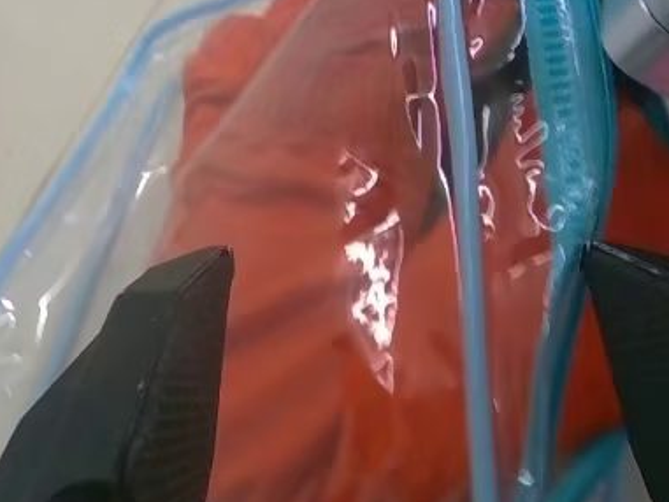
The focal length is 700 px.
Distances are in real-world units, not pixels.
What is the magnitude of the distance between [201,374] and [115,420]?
0.060 ft

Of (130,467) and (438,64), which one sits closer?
(130,467)

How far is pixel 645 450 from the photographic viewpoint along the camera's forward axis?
8.2 centimetres

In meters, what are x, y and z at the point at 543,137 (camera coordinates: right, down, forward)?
(0.031, -0.017, 0.102)

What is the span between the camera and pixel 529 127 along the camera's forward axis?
0.11 meters

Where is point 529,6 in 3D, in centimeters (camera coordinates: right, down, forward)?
(3.1, -3.9, 10.9)

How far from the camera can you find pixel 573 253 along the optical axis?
0.10m

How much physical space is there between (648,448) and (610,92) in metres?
0.05

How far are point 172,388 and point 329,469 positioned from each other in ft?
0.25

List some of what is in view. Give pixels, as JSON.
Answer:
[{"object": "orange cloth", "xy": [334, 304]}]

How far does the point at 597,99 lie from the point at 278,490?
0.313 feet

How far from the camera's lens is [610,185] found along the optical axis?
99 millimetres

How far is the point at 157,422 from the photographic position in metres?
0.07

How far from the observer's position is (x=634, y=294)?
0.09 meters

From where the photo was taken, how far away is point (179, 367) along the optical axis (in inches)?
2.86

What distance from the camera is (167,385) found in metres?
0.07
